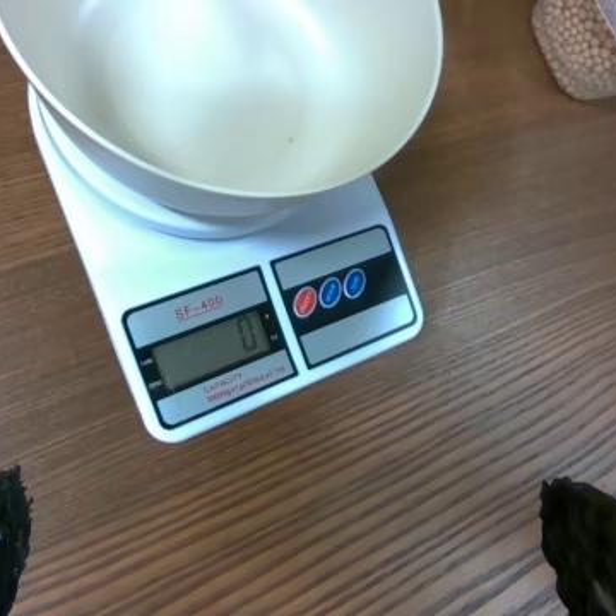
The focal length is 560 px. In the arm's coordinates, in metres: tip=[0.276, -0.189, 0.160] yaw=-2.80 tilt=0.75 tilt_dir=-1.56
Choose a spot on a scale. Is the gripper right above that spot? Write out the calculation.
Scale: at (250, 302)
Going straight down, the gripper lands at: (186, 467)
Gap right in the image ≈ 0.023 m
Gap up in the image ≈ 0.076 m
Image right, in the arm's axes = (cos(yaw), sin(yaw)) = (cos(-2.80), sin(-2.80)) = (-0.942, -0.335)
Image up, in the arm's axes = (-sin(yaw), cos(yaw)) = (0.335, -0.942)
Move = gap right * image right + gap up * image up = 0.023 * (-0.942, -0.335) + 0.076 * (0.335, -0.942) = (0.004, -0.079) m
New position = tip + move = (0.276, -0.189) + (0.004, -0.079) = (0.280, -0.268) m
Distance to move = sqrt(0.004^2 + (-0.079)^2) = 0.079 m
Lined up (within 0.02 m)? 0.079 >= 0.02, so no
